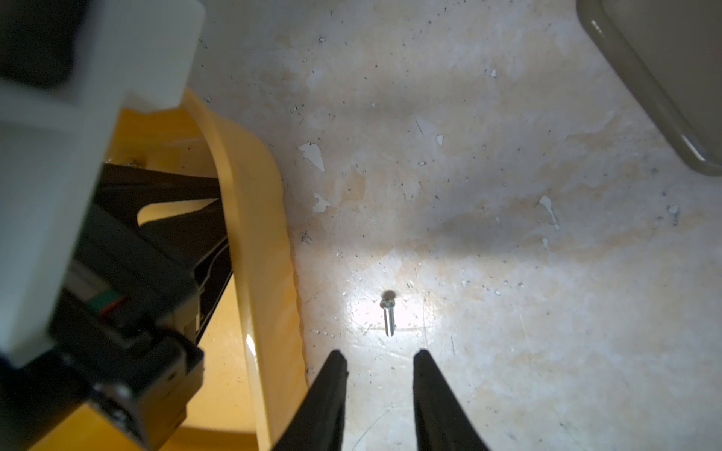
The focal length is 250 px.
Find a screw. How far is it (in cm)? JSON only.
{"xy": [387, 304], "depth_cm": 16.1}
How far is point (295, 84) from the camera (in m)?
0.15
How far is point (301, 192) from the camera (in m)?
0.16
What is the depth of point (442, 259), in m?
0.15
